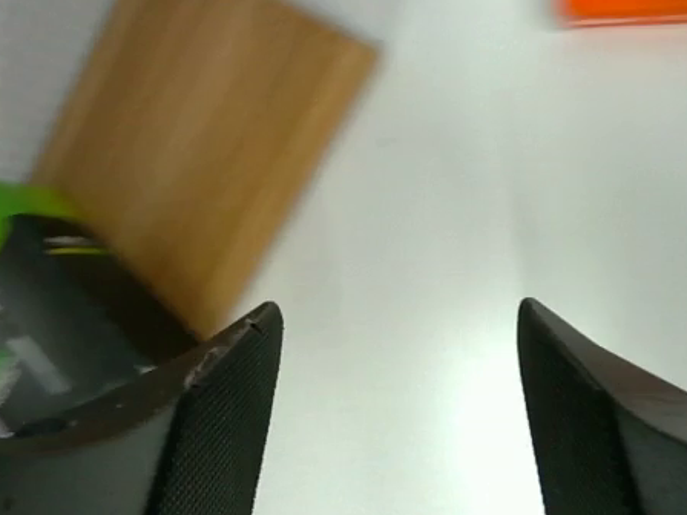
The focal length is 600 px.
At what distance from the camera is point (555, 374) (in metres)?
0.109

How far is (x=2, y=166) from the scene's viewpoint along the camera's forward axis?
1.486 feet

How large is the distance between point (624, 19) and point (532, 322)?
0.203 meters

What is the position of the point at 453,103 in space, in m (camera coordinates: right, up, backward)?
(0.058, 0.081, -0.310)

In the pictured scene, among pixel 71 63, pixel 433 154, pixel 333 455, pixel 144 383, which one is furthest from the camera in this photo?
pixel 71 63

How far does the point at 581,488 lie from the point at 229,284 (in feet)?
0.943

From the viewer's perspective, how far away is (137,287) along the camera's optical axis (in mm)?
370

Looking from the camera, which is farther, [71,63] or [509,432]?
[71,63]

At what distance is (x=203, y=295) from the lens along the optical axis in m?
0.369

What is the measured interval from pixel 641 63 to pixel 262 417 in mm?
243

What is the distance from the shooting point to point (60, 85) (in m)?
0.427

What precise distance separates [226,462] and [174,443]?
2.6 cm

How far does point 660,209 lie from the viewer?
26.5 centimetres

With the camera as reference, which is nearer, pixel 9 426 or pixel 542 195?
pixel 542 195

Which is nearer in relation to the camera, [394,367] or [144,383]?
[144,383]

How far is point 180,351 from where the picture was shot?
33.9cm

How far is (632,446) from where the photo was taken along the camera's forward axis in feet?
0.236

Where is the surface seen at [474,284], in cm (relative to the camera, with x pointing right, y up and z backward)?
(6.8, -1.4, -30.5)

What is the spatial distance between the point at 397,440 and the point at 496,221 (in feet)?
0.421

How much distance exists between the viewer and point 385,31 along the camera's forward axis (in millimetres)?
327

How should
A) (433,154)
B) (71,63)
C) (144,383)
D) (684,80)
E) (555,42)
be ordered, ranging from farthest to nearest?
(71,63), (433,154), (555,42), (684,80), (144,383)

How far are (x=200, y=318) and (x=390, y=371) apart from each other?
0.122m

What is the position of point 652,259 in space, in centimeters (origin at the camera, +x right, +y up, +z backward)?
(14.3, -0.1, -26.7)
